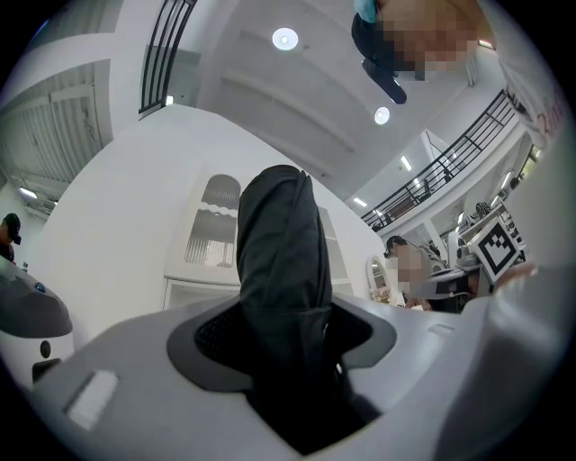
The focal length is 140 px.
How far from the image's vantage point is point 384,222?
432.5 centimetres

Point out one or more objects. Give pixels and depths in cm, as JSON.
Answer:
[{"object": "umbrella", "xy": [279, 261], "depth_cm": 8.0}]

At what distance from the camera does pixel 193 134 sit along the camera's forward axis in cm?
115.9

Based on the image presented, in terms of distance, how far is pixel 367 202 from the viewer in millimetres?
5740

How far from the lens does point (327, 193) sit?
81.24 inches

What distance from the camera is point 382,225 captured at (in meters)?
4.307

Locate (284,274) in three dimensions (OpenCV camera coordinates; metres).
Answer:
(0.000, 0.027, 0.078)

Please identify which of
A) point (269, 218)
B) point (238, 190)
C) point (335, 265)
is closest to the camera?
point (269, 218)

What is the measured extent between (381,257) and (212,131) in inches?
122.01

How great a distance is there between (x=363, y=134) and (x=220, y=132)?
481.7cm

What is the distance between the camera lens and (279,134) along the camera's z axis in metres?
4.197

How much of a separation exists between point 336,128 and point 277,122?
2.026 metres

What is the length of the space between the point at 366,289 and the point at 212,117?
3171 millimetres

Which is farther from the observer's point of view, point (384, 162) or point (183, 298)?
point (384, 162)

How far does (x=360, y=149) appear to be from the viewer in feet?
14.322

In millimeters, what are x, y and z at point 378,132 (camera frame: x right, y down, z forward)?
(3286, -3370, 3656)

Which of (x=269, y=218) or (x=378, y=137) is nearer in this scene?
(x=269, y=218)

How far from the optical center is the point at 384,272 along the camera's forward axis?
158.4 cm
